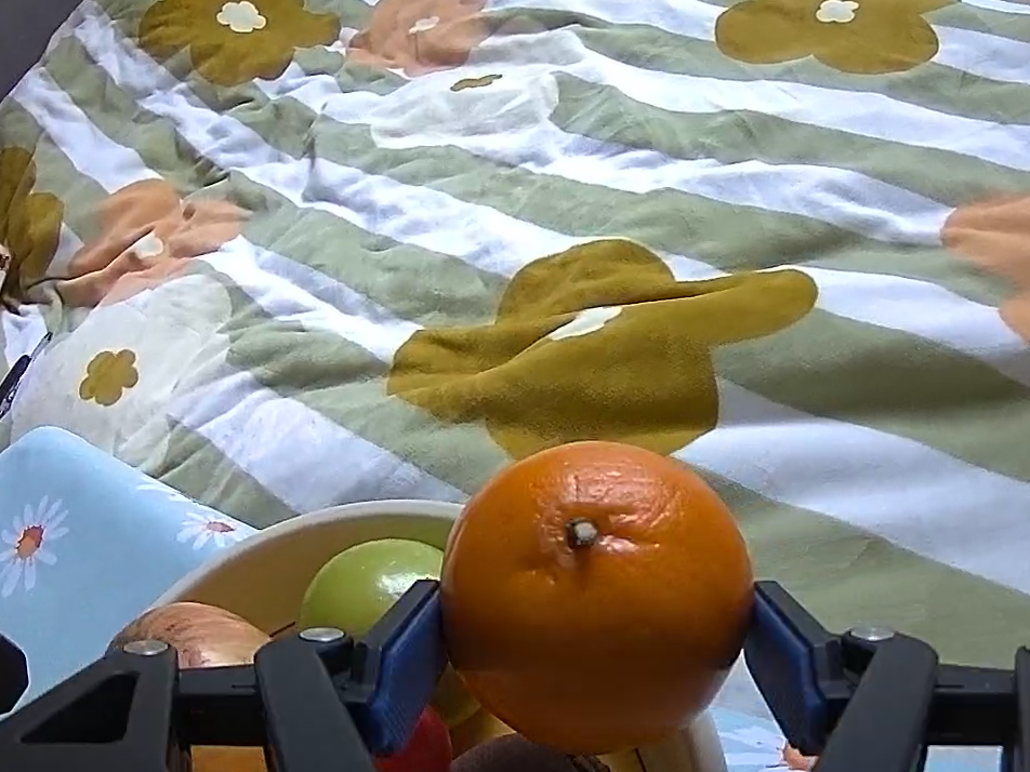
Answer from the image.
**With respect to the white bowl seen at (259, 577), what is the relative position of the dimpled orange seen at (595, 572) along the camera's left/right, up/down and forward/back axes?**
right 10.5 centimetres; up 3.0 centimetres; back 11.8 centimetres

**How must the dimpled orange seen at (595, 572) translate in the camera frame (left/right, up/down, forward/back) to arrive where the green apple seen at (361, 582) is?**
left 5.7 centimetres; down 1.9 centimetres; forward 7.2 centimetres

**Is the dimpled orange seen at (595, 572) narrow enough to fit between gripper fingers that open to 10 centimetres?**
yes

